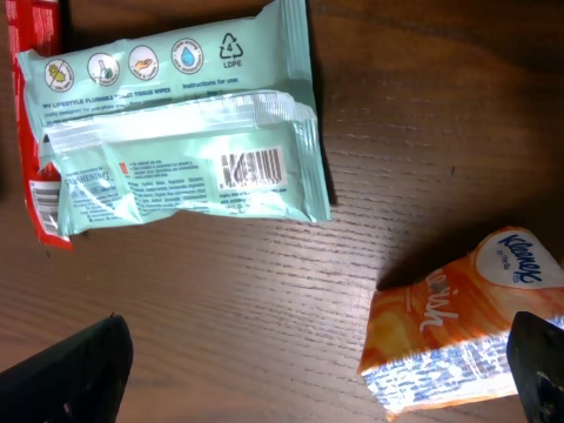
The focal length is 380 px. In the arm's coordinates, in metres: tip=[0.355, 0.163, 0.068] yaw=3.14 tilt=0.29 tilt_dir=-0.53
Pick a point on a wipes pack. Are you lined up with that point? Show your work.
Wipes pack: at (217, 154)
Spot straight below the gripper: (358, 239)
Offset right in the image ≈ -0.055 m
Offset up in the image ≈ 0.038 m
Image right, in the arm's axes = (cos(yaw), sin(yaw)) = (cos(3.14), sin(3.14)) = (-1.000, 0.002)
Image up, in the arm's axes = (-sin(yaw), cos(yaw)) = (-0.002, -1.000)
Move = offset right · image right + offset up · image up = -0.055 · (-1.000, 0.002) + 0.038 · (-0.002, -1.000) = (0.055, -0.038) m
Goal = tip + move = (0.355, 0.163) + (0.055, -0.038) = (0.410, 0.125) m
Length of the move = √(0.055² + (-0.038)²) = 0.067 m
Lined up (within 0.02 m)? 0.067 ≥ 0.02, so no
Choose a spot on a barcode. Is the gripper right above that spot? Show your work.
Barcode: at (249, 169)
Spot straight below the gripper: (358, 239)
Offset right in the image ≈ -0.042 m
Offset up in the image ≈ 0.032 m
Image right, in the arm's axes = (cos(yaw), sin(yaw)) = (cos(3.14), sin(3.14)) = (-1.000, 0.002)
Image up, in the arm's axes = (-sin(yaw), cos(yaw)) = (-0.002, -1.000)
Move = offset right · image right + offset up · image up = -0.042 · (-1.000, 0.002) + 0.032 · (-0.002, -1.000) = (0.042, -0.032) m
Goal = tip + move = (0.355, 0.163) + (0.042, -0.032) = (0.397, 0.131) m
Length of the move = √(0.042² + (-0.032)²) = 0.053 m
Lined up (within 0.02 m)? 0.053 ≥ 0.02, so no
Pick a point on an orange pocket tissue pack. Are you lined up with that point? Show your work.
Orange pocket tissue pack: at (435, 366)
Spot straight below the gripper: (358, 239)
Offset right in the image ≈ 0.032 m
Offset up in the image ≈ -0.021 m
Image right, in the arm's axes = (cos(yaw), sin(yaw)) = (cos(3.14), sin(3.14)) = (-1.000, 0.002)
Image up, in the arm's axes = (-sin(yaw), cos(yaw)) = (-0.002, -1.000)
Move = offset right · image right + offset up · image up = 0.032 · (-1.000, 0.002) + (-0.021) · (-0.002, -1.000) = (-0.032, 0.021) m
Goal = tip + move = (0.355, 0.163) + (-0.032, 0.021) = (0.323, 0.184) m
Length of the move = √((-0.032)² + 0.021²) = 0.038 m
Lined up (within 0.02 m)? 0.038 ≥ 0.02, so no
